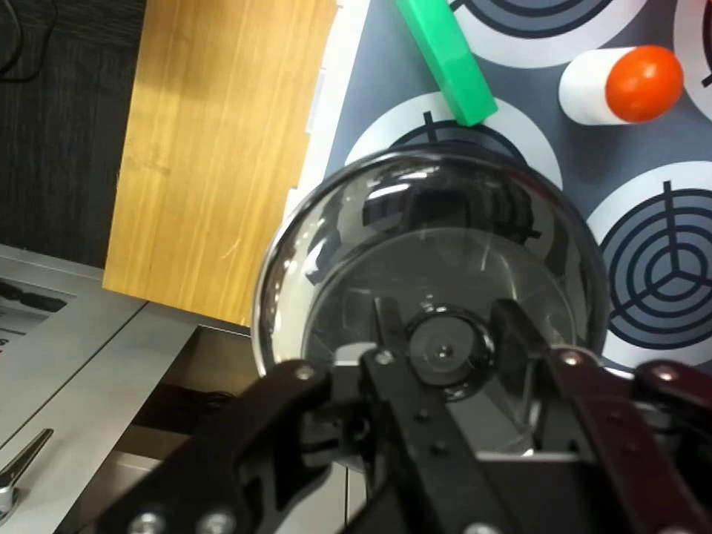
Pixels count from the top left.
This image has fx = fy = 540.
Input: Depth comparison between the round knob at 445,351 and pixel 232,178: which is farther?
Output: Probably pixel 232,178.
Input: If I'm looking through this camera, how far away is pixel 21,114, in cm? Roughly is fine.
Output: Roughly 108 centimetres from the viewpoint.
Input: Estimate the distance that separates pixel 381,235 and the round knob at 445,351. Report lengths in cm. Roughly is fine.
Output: roughly 4 centimetres
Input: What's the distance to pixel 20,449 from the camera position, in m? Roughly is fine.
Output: About 0.63 metres from the camera.
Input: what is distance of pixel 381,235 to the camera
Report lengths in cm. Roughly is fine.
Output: About 18 centimetres from the camera.
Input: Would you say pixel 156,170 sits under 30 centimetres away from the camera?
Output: No.
